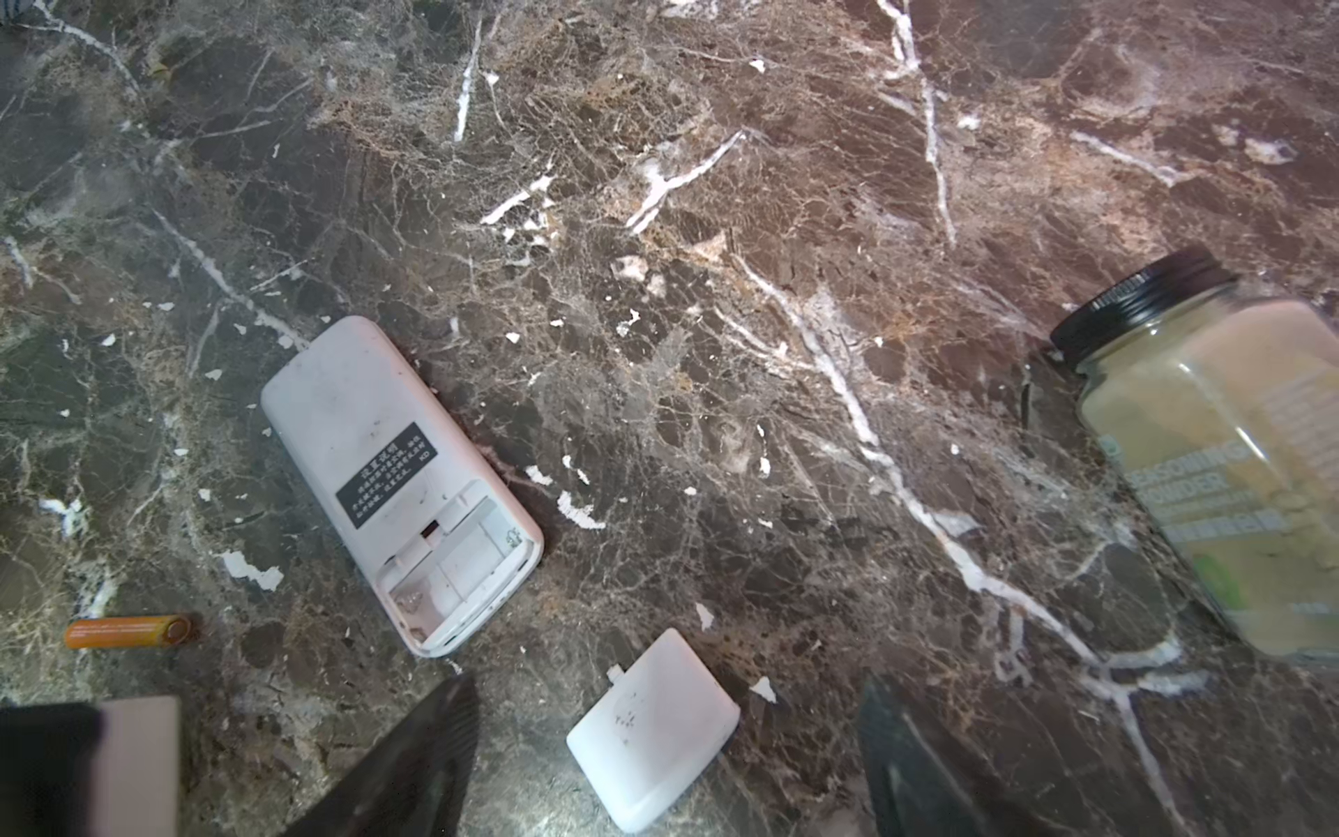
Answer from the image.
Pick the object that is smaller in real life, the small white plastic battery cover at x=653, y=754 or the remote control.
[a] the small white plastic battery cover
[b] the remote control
a

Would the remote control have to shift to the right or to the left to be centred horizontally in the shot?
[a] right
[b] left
a

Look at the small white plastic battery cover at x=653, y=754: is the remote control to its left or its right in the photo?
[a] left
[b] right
a

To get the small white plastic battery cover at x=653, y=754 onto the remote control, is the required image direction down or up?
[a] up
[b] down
a

